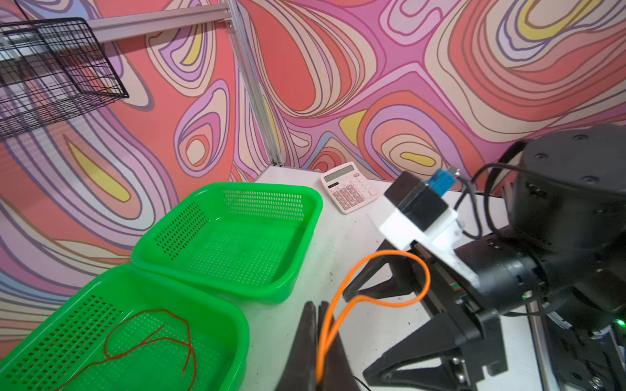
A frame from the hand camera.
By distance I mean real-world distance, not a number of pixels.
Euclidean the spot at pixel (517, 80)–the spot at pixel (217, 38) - 72.3cm.
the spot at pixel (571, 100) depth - 42.4cm.
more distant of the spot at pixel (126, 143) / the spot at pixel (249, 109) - The spot at pixel (249, 109).
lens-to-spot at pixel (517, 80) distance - 43.9cm.
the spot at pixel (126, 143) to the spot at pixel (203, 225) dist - 24.9cm.
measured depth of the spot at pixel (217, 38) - 60.5cm.
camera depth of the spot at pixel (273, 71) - 67.0cm.
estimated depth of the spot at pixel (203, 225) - 60.6cm.
